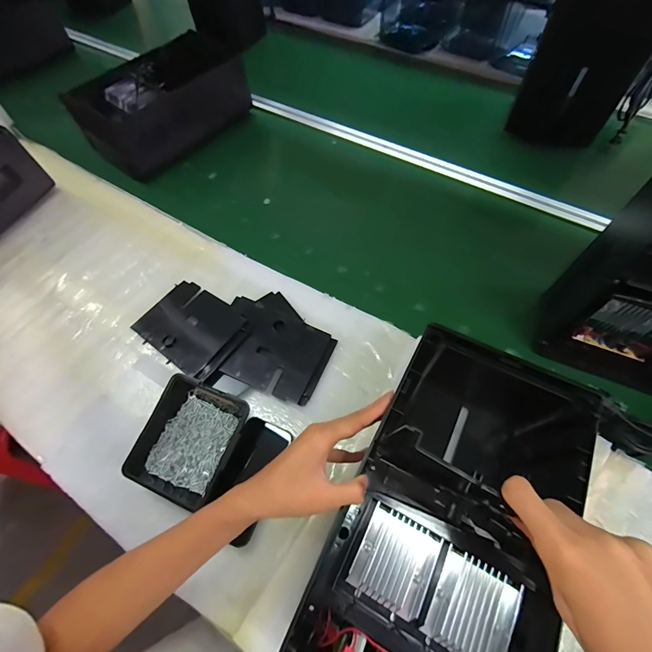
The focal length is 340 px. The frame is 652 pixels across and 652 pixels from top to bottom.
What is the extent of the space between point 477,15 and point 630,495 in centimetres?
139.5

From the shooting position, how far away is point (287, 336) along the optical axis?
54.0 centimetres

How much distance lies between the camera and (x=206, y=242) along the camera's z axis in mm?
669

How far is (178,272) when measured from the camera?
627mm

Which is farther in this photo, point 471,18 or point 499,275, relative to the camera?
point 471,18

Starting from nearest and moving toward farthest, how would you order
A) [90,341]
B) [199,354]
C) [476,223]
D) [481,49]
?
1. [199,354]
2. [90,341]
3. [476,223]
4. [481,49]

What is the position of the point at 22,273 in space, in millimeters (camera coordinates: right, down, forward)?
(-579, -101, 650)

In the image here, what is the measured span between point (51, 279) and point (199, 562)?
59.1 cm

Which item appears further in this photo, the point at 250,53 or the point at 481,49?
the point at 250,53

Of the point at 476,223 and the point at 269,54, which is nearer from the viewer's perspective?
the point at 476,223

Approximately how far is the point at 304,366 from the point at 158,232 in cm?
42.9

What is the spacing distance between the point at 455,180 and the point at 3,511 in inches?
68.32

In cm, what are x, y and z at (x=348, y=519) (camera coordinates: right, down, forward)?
(2.3, 19.8, 34.7)

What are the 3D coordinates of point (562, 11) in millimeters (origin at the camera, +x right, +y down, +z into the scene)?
(466, -619, 671)

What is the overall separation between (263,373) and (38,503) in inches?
50.36

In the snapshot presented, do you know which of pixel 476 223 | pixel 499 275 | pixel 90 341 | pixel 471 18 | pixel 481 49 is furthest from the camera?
pixel 471 18

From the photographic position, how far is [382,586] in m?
0.324

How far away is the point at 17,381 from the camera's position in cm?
54.2

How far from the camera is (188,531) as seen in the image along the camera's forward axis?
1.069 ft

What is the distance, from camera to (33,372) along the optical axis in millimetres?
551

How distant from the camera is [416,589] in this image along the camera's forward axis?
318 mm

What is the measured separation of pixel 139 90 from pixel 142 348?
58.6 cm

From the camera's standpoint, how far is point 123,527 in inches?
18.03
